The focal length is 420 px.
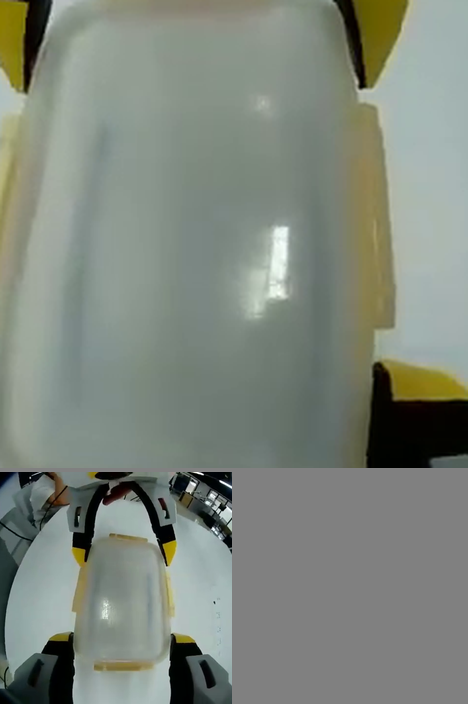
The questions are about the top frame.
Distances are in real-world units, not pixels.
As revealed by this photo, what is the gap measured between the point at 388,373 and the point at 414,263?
0.266 ft

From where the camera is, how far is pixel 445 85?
19.0 cm

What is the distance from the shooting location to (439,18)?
201 millimetres

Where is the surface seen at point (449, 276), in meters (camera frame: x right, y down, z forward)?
(0.097, 0.022, 0.168)

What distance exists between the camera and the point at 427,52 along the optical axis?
19.6 cm

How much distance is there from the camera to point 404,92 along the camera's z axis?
0.191m

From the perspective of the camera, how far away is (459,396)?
0.279 feet

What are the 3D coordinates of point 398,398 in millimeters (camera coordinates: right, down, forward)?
(40, 40, 88)

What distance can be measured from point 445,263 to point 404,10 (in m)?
0.110

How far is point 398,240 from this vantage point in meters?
0.174

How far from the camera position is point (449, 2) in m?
0.204

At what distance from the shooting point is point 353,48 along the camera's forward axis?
122 millimetres

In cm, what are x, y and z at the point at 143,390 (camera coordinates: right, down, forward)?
(-2.5, 4.7, 11.5)

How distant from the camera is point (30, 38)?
0.358 feet

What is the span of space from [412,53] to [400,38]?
0.012m

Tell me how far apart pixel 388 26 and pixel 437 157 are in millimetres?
89
